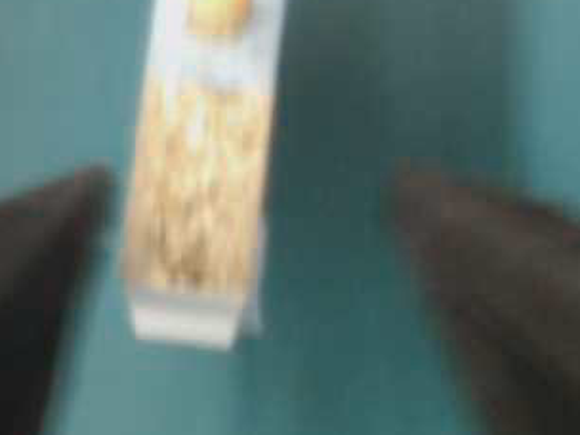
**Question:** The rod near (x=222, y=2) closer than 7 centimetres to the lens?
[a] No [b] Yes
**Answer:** [a] No

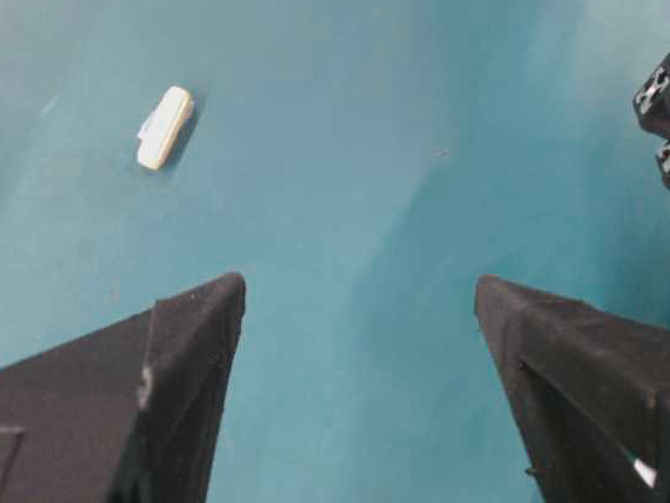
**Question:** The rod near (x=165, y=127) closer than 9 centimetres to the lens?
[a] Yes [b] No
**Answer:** [b] No

